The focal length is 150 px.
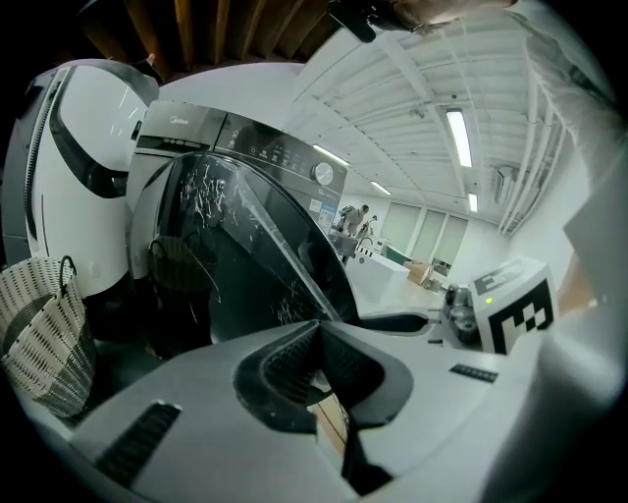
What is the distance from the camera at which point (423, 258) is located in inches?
179.96

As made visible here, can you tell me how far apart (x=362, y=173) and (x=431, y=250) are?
354.5cm

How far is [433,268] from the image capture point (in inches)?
150.53

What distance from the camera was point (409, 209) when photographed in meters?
5.047

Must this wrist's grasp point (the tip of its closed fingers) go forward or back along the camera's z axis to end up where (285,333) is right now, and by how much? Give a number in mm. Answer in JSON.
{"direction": "back", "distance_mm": 25}

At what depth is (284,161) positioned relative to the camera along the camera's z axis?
33.5 centimetres

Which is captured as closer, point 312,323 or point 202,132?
point 312,323

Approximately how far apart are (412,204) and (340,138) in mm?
3781

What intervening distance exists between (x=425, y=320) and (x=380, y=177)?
17.305 feet

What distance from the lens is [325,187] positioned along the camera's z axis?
42.6 centimetres

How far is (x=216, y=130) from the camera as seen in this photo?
0.760 ft

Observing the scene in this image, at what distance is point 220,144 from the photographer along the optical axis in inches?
9.83

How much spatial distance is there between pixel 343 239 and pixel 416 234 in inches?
199.46

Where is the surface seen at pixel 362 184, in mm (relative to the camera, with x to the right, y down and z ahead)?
(1771, -2592, 5275)

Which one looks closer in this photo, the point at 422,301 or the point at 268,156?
the point at 268,156

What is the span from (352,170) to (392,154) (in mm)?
1747

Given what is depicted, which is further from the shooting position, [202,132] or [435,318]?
[202,132]

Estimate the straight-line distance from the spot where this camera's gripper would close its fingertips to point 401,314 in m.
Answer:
0.108

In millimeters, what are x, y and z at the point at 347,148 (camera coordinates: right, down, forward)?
(807, -2652, 3331)

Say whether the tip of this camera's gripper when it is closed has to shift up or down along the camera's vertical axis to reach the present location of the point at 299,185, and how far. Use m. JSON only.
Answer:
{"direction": "up", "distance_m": 0.233}

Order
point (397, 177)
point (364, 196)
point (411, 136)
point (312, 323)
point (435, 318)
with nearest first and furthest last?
point (312, 323) → point (435, 318) → point (411, 136) → point (397, 177) → point (364, 196)

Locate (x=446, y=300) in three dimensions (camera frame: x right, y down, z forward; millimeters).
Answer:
(135, 51, 120)

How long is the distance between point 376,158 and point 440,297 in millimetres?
4137

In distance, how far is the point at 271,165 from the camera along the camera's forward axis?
0.323 metres

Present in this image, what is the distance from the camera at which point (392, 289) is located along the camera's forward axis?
215.6 centimetres

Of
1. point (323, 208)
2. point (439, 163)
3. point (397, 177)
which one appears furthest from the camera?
point (397, 177)

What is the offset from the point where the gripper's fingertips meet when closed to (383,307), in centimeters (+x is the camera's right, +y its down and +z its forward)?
(97.8, 78.6, 189.6)
